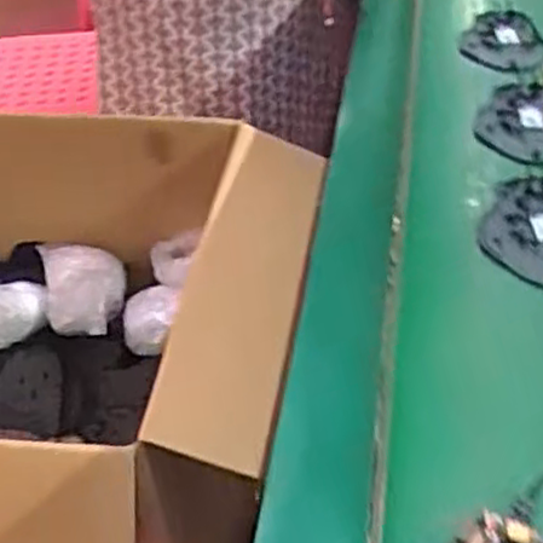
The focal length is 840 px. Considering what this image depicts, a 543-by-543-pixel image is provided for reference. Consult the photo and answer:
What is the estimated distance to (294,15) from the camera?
1025 mm

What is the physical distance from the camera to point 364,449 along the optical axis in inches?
16.60

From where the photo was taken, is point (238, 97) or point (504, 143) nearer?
point (504, 143)

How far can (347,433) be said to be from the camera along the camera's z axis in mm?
425

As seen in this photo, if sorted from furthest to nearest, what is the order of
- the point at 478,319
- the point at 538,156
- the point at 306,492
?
the point at 538,156 → the point at 478,319 → the point at 306,492

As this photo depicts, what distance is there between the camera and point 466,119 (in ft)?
2.217

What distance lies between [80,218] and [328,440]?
646 mm

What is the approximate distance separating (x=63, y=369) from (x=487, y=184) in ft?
1.739

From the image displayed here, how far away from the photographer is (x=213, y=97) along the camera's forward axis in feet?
3.409

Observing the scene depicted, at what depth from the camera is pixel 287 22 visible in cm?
102.6

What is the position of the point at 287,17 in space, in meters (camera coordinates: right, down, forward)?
(0.019, -0.313, 1.023)

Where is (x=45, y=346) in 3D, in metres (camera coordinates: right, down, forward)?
(-0.245, 0.081, 0.919)

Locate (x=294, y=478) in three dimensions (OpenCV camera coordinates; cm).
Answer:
(1.1, 9.9, 41.1)

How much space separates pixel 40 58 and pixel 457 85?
0.948 metres

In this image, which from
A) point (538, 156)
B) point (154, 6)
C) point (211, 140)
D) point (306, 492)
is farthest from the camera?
point (154, 6)

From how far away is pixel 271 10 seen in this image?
3.321 feet

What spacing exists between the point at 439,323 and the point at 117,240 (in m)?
0.567

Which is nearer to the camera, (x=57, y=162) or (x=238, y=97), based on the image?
(x=57, y=162)

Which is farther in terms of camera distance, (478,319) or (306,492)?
(478,319)

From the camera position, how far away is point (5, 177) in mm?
954

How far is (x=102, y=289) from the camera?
887 millimetres

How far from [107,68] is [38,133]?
0.661 feet

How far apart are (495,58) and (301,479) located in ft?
1.605
